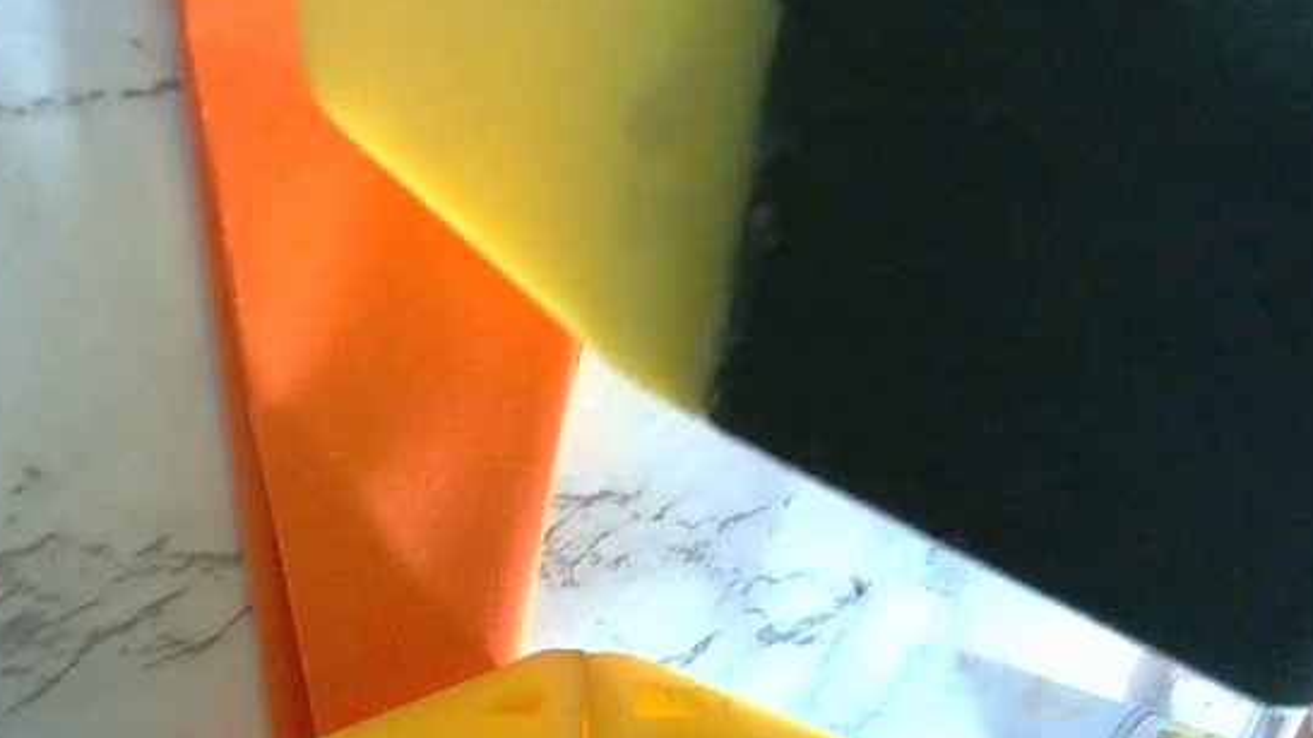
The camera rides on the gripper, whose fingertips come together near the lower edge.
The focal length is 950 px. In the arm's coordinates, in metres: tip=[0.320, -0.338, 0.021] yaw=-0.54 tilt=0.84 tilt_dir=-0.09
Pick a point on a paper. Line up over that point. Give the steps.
Paper: pixel (390, 390)
Spot straight below the gripper: (525, 671)
Error right in the image ≈ -0.016 m
Error up in the image ≈ 0.033 m
Image right, in the arm's axes = (cos(yaw), sin(yaw)) = (cos(-0.54), sin(-0.54)) = (0.858, -0.514)
Image up, in the arm's axes = (-sin(yaw), cos(yaw)) = (0.514, 0.858)
Move = error right · image right + error up · image up = -0.016 · (0.858, -0.514) + 0.033 · (0.514, 0.858) = (0.003, 0.037) m
New position = tip + move = (0.320, -0.338) + (0.003, 0.037) = (0.323, -0.301) m
Length of the move = √(0.003² + 0.037²) = 0.037 m
Lined up before moving (within 0.02 m)? 0.037 ≥ 0.02, so no
